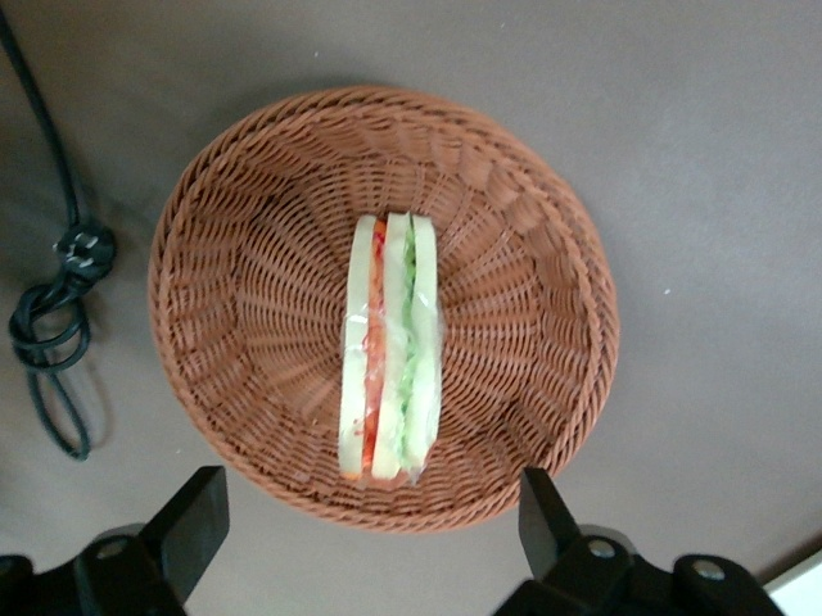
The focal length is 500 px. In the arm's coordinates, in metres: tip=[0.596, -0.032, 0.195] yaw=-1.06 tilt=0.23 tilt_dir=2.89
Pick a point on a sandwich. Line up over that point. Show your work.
Sandwich: pixel (388, 366)
Spot straight below the gripper: (423, 345)
Error right in the image: about -0.017 m
Error up in the image: about -0.008 m
Image right, in the arm's axes = (cos(yaw), sin(yaw)) = (cos(-1.06), sin(-1.06)) = (0.489, -0.872)
Image up, in the arm's axes = (-sin(yaw), cos(yaw)) = (0.872, 0.489)
Move = error right * image right + error up * image up = -0.017 * (0.489, -0.872) + (-0.008) * (0.872, 0.489) = (-0.015, 0.011) m
Goal = tip + move = (0.596, -0.032) + (-0.015, 0.011) = (0.581, -0.021) m
Distance to move = sqrt((-0.015)^2 + 0.011^2) = 0.019 m
Already lined up (within 0.02 m)? 0.019 < 0.02, so yes
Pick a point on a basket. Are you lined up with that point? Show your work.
Basket: pixel (245, 257)
Spot straight below the gripper: (423, 345)
Error right in the image: about -0.134 m
Error up in the image: about 0.029 m
Image right, in the arm's axes = (cos(yaw), sin(yaw)) = (cos(-1.06), sin(-1.06)) = (0.489, -0.872)
Image up, in the arm's axes = (-sin(yaw), cos(yaw)) = (0.872, 0.489)
Move = error right * image right + error up * image up = -0.134 * (0.489, -0.872) + 0.029 * (0.872, 0.489) = (-0.040, 0.131) m
Goal = tip + move = (0.596, -0.032) + (-0.040, 0.131) = (0.556, 0.099) m
Distance to move = sqrt((-0.040)^2 + 0.131^2) = 0.137 m
Lined up (within 0.02 m)? 0.137 >= 0.02, so no
